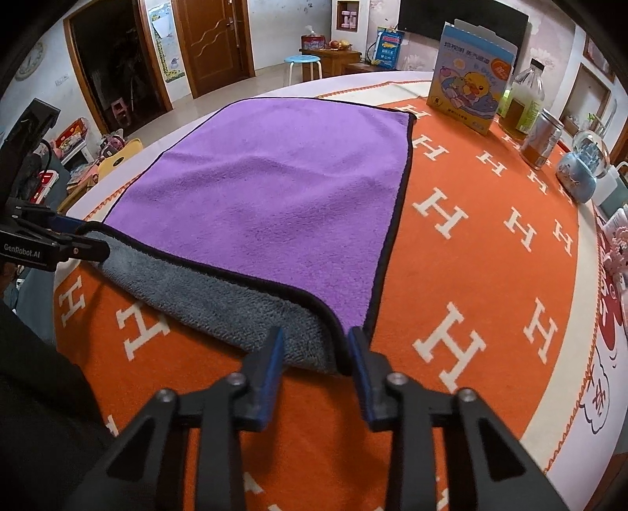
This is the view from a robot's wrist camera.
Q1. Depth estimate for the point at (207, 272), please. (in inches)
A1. 5.5 in

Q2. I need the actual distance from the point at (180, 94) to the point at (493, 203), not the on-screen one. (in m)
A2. 3.367 m

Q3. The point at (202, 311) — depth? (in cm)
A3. 13.5 cm

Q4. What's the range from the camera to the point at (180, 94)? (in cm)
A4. 203.4 cm

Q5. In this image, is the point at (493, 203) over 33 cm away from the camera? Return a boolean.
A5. False

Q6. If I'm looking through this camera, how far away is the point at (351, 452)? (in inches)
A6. 4.3 in

